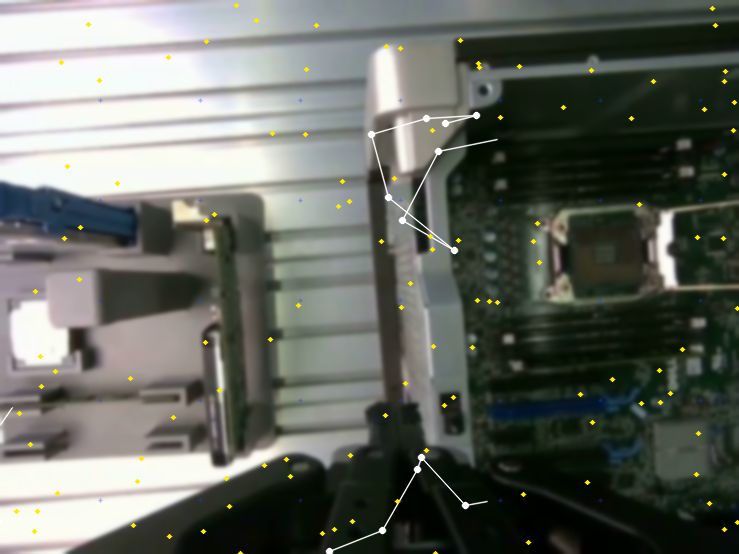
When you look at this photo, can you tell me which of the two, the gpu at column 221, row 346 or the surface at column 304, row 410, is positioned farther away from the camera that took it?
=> The surface at column 304, row 410
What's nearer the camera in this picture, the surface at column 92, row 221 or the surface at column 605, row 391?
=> The surface at column 92, row 221
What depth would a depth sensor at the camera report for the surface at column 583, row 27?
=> 36.7 cm
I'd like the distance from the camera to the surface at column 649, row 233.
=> 35.2 cm
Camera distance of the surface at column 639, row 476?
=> 36.0 cm
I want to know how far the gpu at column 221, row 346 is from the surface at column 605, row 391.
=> 29.3 cm
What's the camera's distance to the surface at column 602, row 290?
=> 35.5 cm
